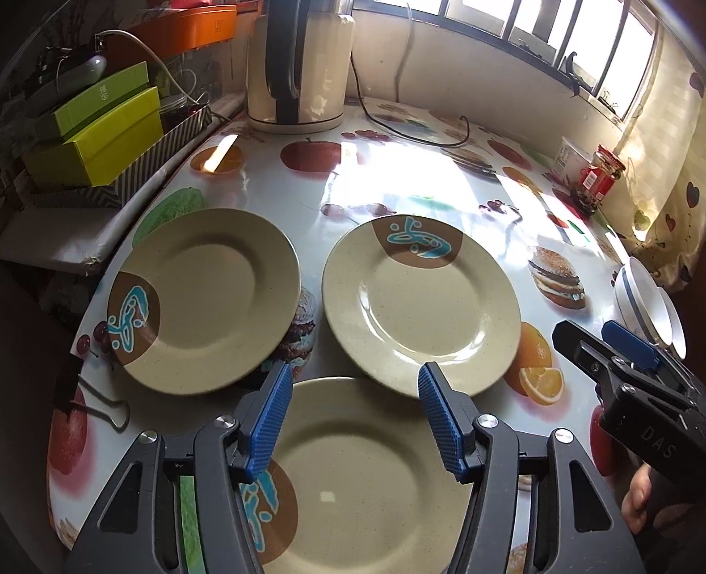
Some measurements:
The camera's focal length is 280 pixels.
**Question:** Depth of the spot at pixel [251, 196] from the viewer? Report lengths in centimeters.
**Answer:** About 23.9 centimeters

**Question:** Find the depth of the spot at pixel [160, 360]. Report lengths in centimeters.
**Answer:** About 13.4 centimeters

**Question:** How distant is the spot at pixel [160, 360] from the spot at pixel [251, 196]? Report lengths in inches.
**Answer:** About 6.6 inches

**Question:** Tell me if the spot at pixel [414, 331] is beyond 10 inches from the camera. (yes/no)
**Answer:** No

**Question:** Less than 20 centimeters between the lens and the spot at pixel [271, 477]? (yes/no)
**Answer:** Yes

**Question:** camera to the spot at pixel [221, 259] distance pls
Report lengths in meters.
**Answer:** About 0.186 meters

